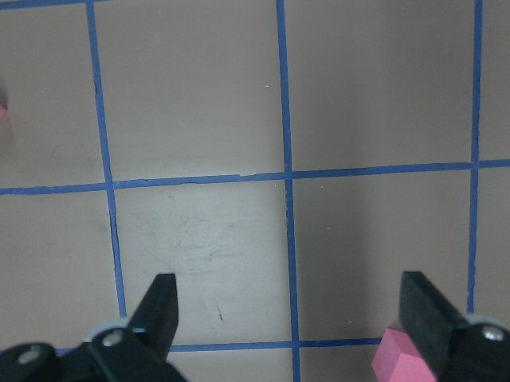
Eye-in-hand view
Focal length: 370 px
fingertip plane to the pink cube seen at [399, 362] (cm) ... 25.3
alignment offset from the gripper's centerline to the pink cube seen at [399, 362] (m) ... right: 0.150 / down: 0.227
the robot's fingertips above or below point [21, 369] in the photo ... above
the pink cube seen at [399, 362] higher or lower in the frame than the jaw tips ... lower
